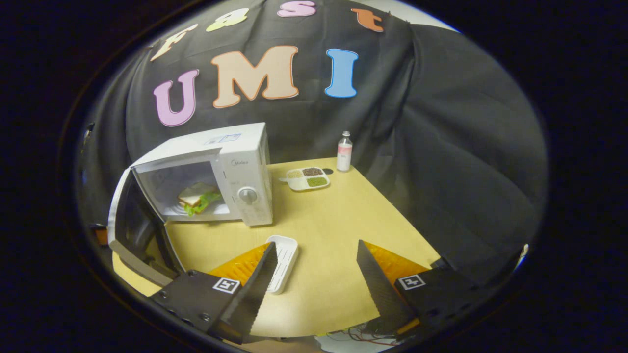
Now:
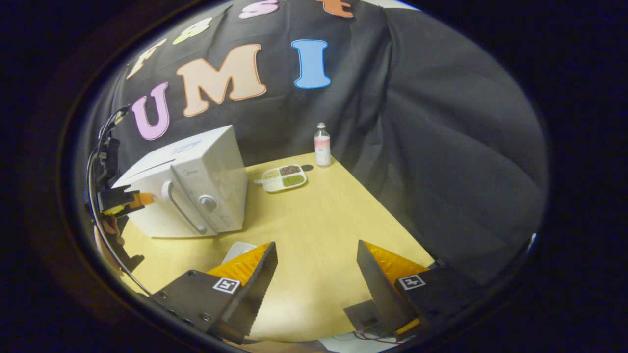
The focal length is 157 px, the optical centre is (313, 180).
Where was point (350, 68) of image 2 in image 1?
[375, 82]
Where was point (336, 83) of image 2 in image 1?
[361, 94]
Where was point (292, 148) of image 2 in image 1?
[313, 152]
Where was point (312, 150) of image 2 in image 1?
[333, 155]
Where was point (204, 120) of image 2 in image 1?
[233, 114]
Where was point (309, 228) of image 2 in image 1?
[336, 224]
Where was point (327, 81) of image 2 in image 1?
[354, 92]
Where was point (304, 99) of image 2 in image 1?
[330, 106]
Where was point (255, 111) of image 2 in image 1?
[285, 112]
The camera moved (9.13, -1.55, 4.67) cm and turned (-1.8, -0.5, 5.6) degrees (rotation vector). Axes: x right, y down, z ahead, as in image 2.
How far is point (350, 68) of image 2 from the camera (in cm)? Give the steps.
Match in image 1: (375, 82)
Lens distortion: too large to triangulate
Depth by eye ≈ 54.5 cm
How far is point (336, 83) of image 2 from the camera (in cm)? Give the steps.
Match in image 1: (361, 94)
Lens distortion: too large to triangulate
Depth by eye ≈ 58.9 cm
